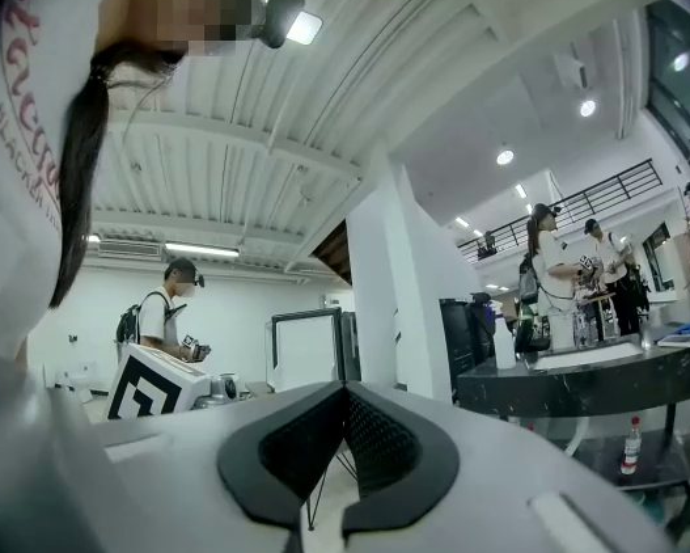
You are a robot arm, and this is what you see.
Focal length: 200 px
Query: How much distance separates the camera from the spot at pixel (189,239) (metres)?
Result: 2.794 m
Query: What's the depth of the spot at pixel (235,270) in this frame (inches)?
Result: 151.5 in
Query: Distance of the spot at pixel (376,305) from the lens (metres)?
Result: 1.996 m
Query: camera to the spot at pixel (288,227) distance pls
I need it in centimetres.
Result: 294.9 cm
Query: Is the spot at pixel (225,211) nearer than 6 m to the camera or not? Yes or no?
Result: yes
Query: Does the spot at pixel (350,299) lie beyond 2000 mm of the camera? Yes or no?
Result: yes
